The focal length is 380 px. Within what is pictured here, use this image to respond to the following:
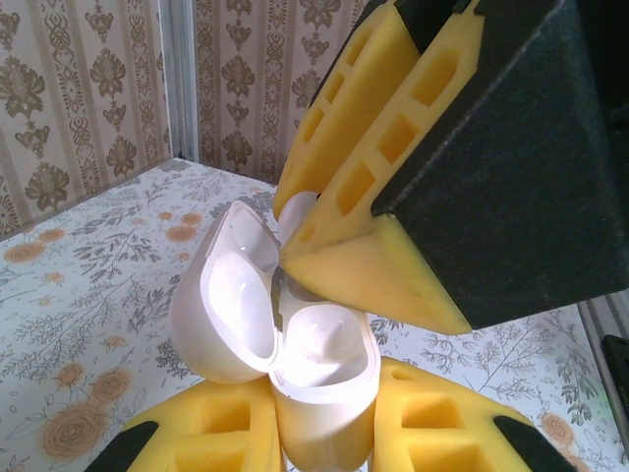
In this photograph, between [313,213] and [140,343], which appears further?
[140,343]

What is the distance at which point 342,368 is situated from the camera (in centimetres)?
7.2

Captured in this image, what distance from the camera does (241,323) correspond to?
0.068 m

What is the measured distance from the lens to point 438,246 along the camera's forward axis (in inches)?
2.41

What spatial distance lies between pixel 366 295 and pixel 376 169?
1.03 inches

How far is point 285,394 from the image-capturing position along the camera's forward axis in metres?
0.065

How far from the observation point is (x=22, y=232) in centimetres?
48.9

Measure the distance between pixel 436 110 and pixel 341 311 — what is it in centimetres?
4.5

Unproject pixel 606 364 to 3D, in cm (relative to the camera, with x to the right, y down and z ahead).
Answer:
(32.1, 14.2, 42.1)

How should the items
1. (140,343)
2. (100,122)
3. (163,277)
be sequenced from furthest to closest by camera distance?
(100,122) > (163,277) > (140,343)

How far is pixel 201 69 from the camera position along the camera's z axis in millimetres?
708

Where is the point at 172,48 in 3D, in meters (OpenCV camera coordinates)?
(-0.260, -0.336, 0.680)

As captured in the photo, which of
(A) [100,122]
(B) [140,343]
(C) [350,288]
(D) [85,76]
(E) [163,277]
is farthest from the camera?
(A) [100,122]

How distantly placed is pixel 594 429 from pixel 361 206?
420mm

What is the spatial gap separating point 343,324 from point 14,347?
39.9cm

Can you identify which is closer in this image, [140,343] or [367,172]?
[367,172]

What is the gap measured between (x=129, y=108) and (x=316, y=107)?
2.141 ft

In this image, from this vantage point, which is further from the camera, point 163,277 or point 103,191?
point 103,191

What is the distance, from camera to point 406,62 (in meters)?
0.096

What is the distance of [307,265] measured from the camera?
0.079 meters

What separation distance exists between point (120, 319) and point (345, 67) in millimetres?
379

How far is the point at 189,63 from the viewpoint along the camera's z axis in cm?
69.8

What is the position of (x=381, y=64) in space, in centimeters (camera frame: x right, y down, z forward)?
(1.6, -4.3, 9.4)
